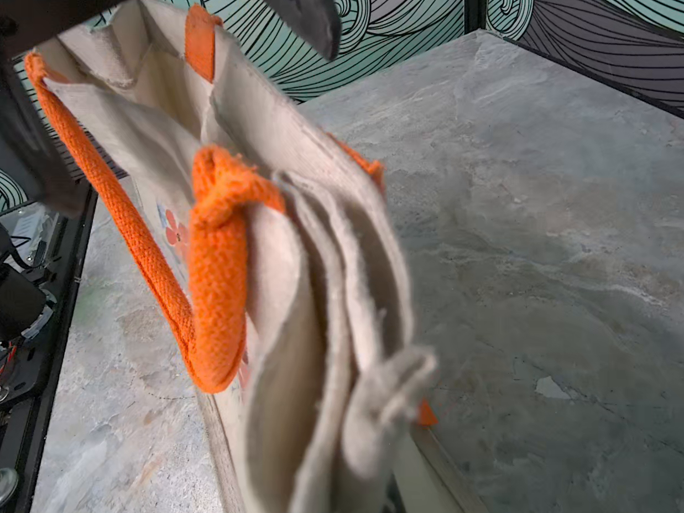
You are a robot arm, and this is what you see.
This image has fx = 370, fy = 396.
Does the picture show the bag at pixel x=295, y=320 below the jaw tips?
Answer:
No.
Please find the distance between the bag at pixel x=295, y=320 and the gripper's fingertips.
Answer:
1.8 inches.
